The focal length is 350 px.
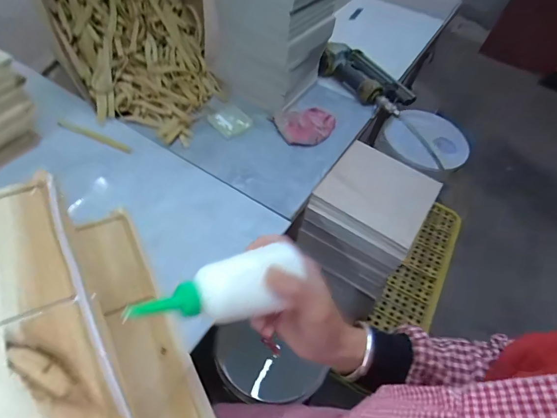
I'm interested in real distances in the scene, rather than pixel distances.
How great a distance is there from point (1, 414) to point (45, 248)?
0.15 metres

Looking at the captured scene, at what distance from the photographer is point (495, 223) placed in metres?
1.78

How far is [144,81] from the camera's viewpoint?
71.7 cm

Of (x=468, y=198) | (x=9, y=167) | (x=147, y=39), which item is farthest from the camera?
(x=468, y=198)

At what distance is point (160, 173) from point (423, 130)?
3.250 ft

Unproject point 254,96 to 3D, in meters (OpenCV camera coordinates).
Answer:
(-0.053, -0.244, 0.765)

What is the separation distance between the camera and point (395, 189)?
0.67 m

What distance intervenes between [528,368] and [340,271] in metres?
0.48

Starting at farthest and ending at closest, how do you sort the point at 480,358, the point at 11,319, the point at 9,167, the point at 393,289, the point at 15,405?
the point at 393,289, the point at 9,167, the point at 480,358, the point at 11,319, the point at 15,405

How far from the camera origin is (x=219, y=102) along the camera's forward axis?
0.77 meters

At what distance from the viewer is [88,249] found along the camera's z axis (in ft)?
1.64

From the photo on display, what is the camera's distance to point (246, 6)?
63.8 centimetres

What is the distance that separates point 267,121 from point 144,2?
34.7 centimetres

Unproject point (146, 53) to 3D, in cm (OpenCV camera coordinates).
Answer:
(-28.4, -33.1, 73.6)

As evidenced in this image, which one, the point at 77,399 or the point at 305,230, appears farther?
the point at 305,230

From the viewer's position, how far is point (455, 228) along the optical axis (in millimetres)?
1177

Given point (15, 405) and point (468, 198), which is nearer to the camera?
point (15, 405)

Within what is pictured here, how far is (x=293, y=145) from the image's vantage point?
0.71m

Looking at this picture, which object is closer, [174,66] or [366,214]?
[366,214]

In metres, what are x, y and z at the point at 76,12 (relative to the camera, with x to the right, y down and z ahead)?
(-0.394, -0.384, 0.662)

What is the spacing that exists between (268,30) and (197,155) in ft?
0.87

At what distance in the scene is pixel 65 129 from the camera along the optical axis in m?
0.66

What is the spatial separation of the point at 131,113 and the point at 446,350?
2.223ft
